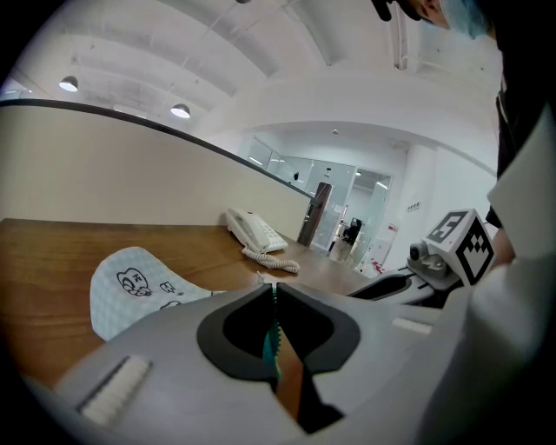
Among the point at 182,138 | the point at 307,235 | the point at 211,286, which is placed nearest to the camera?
the point at 211,286

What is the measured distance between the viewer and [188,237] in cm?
31.7

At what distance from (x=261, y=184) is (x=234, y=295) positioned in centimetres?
55.3

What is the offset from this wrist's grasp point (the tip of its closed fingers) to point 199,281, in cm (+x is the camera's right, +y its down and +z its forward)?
(-14.0, 5.2, 8.8)

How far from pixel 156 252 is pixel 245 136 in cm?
392.6

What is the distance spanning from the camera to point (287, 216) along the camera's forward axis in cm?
87.6

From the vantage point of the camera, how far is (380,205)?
281.9cm

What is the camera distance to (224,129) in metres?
3.14

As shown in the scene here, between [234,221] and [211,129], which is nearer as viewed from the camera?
[234,221]

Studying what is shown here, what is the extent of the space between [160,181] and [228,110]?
4.38m

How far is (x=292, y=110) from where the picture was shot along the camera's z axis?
1949 millimetres

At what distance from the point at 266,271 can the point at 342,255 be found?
3.90 meters

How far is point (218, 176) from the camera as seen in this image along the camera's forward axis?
411mm

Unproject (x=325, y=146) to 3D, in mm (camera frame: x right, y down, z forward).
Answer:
(1485, -2210, 3442)

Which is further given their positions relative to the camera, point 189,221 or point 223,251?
point 189,221

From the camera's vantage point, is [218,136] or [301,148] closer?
[218,136]

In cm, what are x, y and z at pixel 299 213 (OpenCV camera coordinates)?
(18.8, -5.9, 101.1)

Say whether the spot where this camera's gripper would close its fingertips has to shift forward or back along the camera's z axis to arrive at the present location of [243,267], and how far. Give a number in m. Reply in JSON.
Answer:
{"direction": "forward", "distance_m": 0.176}

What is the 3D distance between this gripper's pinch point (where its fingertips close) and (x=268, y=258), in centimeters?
21.5

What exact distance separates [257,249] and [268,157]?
4.40 m

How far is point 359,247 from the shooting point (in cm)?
314.4

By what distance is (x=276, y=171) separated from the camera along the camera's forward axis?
4.52m

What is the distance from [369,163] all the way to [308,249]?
3628 mm

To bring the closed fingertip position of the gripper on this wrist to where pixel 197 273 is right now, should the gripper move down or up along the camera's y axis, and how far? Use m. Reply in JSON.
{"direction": "down", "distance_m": 0.044}

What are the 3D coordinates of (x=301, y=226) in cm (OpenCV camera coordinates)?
(23.6, 4.9, 114.4)

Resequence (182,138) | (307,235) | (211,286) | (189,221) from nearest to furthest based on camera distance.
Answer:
(211,286)
(182,138)
(189,221)
(307,235)

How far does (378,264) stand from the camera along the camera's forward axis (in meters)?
1.94
